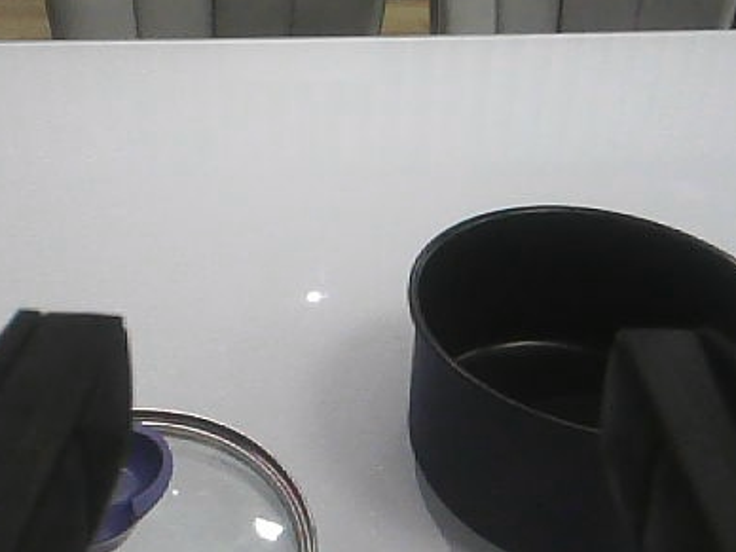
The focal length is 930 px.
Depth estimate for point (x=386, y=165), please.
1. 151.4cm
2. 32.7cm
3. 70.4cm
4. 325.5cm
3. 70.4cm
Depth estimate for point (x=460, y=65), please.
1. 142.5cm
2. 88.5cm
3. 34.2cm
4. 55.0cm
2. 88.5cm
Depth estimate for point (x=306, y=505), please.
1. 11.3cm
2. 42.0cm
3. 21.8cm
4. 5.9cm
2. 42.0cm
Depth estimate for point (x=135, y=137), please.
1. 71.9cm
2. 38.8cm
1. 71.9cm
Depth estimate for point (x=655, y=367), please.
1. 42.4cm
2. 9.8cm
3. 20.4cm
2. 9.8cm
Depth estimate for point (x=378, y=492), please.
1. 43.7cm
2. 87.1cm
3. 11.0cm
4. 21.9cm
1. 43.7cm
